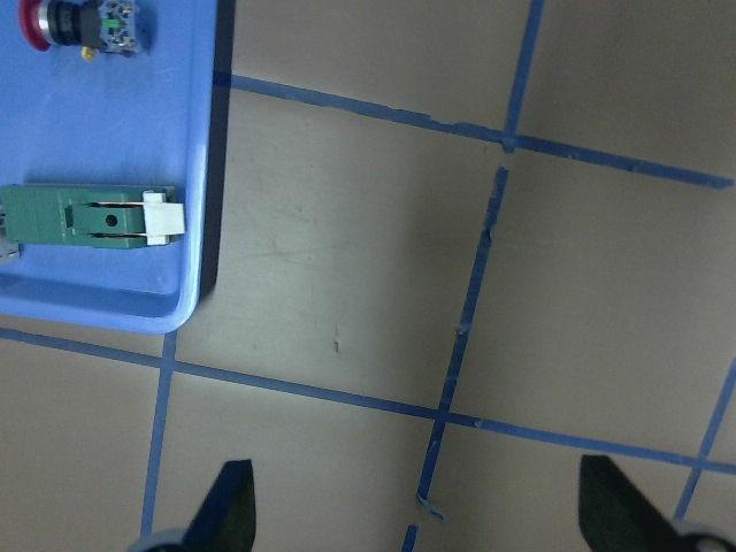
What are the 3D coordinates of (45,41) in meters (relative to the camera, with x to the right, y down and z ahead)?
(-0.234, -0.166, 0.377)

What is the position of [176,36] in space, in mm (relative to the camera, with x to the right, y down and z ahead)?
(-145, -176, 392)

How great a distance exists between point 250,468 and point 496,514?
1.364 ft

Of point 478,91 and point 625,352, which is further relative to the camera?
point 625,352

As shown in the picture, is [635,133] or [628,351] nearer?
[635,133]

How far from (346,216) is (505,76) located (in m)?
0.161

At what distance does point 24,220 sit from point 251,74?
198mm

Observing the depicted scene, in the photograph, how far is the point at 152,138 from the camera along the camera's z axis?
40.8 cm

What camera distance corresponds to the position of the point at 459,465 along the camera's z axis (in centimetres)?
47.9

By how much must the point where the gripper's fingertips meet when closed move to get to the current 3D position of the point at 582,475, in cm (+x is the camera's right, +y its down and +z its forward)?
(4.5, -0.4, -1.7)

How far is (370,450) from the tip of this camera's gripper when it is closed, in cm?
33.0

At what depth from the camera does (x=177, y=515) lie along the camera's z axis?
48.9 cm

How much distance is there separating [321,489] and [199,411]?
0.131 meters

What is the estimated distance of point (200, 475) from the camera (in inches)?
18.87

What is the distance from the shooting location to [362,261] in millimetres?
434

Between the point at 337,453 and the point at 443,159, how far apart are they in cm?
27.1

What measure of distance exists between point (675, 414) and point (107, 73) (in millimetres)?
547

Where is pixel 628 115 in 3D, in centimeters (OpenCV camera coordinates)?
(19.6, -12.3, 40.8)

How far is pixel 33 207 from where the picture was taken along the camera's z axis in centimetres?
38.7

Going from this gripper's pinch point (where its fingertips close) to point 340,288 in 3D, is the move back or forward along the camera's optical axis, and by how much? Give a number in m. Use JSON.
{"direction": "forward", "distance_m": 0.278}

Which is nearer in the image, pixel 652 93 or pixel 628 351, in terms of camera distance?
pixel 652 93

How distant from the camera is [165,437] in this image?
0.470 metres

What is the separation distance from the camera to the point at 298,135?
41.0cm

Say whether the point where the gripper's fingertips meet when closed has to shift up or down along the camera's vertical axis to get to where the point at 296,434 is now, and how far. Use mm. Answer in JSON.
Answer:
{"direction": "down", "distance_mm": 82}

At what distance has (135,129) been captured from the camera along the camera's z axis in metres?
0.407
